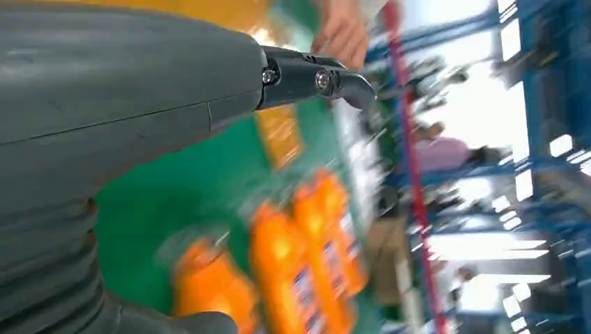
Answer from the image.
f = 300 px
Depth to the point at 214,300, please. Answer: About 281 mm.
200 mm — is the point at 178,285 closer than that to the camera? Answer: no
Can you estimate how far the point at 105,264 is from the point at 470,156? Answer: Straight line: 2499 mm.
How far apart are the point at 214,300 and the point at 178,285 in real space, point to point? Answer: Straight line: 40 mm.
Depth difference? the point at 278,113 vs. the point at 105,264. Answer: 286 mm, approximately.
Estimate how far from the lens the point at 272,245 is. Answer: The camera is 387 mm from the point at 272,245.
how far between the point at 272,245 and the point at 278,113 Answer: Looks like 245 mm.
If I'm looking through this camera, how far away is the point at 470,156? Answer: The depth is 2269 mm.
